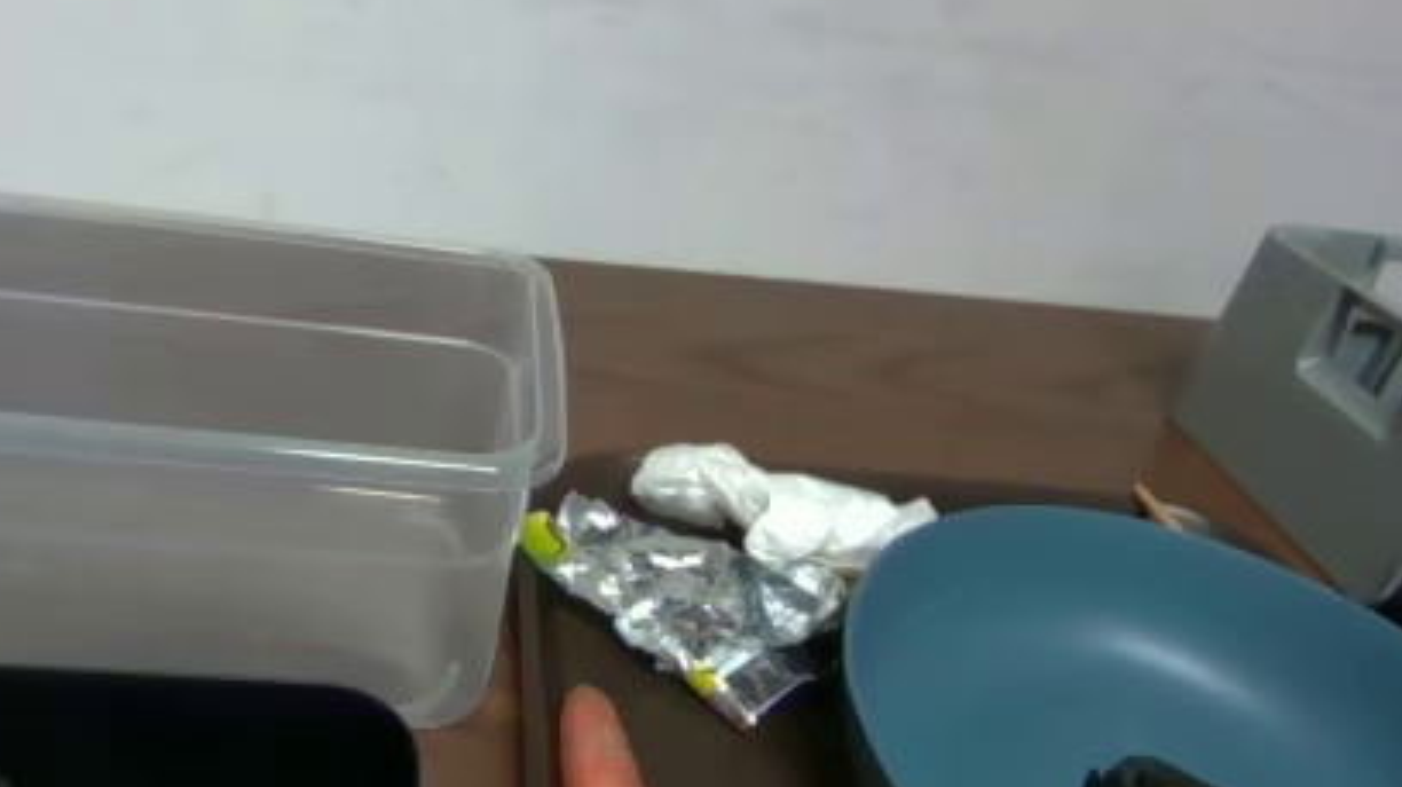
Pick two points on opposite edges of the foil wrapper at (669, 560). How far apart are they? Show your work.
Actual span ≈ 9.1 cm
Edge pixels: (585, 495), (806, 665)
Apparent span = √((806 − 585)² + (665 − 495)²) = 279 px
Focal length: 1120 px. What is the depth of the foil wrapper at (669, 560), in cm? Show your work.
Distance from the camera = focal length × actual span / apparent span = 1120 × 9.1 / 279 = 36.5 cm
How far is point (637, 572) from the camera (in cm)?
35.8
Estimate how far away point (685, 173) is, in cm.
60.2
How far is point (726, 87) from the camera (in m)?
0.580
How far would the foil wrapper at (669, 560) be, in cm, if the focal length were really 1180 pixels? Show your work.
Distance from the camera = focal length × actual span / apparent span = 1180 × 9.1 / 279 = 38.5 cm
